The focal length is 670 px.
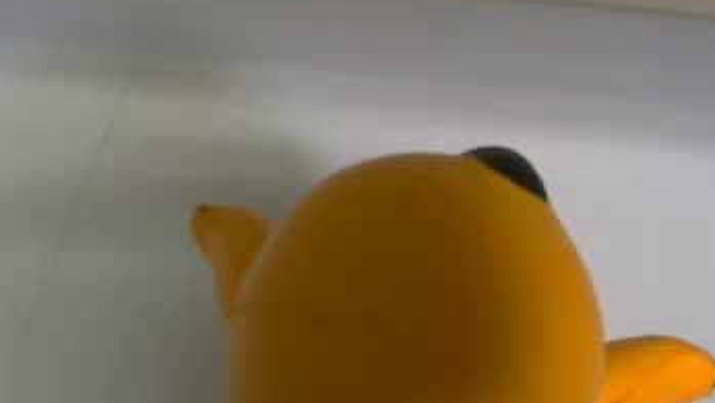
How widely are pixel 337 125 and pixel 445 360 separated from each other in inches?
6.27

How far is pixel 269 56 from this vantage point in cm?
23.9

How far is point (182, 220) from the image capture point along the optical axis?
208 millimetres

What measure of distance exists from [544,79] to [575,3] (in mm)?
38

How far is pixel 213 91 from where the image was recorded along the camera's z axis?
0.233 metres

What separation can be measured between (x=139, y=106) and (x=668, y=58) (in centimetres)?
18.3

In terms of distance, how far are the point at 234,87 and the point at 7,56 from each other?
0.089 m

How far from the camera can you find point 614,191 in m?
0.204

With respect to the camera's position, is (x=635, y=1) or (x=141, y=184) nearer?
(x=141, y=184)

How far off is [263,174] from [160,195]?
33 millimetres

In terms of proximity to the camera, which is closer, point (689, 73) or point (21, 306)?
point (21, 306)

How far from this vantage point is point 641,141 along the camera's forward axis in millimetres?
212

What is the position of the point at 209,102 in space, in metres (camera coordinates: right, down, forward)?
(-0.051, -0.034, 0.231)

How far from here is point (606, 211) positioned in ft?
0.661

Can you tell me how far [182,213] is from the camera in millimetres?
209

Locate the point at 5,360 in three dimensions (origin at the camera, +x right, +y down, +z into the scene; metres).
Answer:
(-0.100, 0.045, 0.190)

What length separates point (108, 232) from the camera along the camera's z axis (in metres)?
0.208

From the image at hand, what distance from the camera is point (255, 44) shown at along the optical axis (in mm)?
242

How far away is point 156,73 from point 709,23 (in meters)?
0.197

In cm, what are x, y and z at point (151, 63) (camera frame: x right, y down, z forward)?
(-7.4, -5.0, 24.1)

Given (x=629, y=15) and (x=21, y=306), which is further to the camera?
(x=629, y=15)
